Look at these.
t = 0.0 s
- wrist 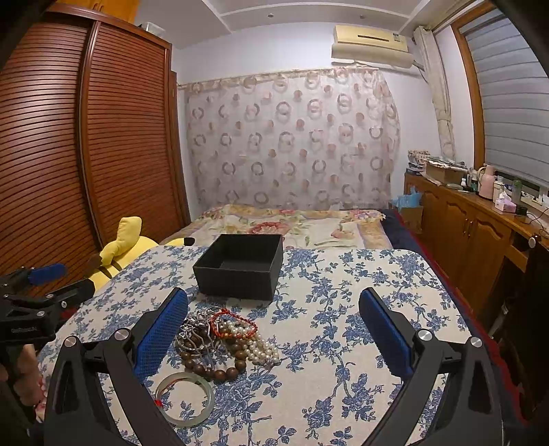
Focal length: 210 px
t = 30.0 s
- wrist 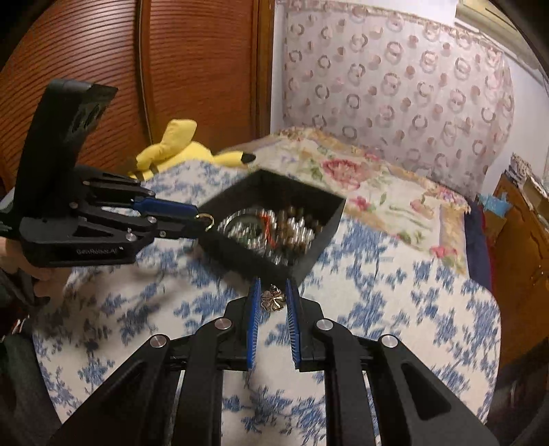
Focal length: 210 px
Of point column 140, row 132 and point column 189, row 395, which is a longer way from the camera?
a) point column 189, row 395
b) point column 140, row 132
b

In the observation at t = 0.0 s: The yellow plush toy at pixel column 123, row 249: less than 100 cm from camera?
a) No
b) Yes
b

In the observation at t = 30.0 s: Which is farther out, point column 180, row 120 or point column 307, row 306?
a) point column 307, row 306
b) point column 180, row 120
b

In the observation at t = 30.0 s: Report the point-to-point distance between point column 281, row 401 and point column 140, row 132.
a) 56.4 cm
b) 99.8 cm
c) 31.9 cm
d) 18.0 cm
b

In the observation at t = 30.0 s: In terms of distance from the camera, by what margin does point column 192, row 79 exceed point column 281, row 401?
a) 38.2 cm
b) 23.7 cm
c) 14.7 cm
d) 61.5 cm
d

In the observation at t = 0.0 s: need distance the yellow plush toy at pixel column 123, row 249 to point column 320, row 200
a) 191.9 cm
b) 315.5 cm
a

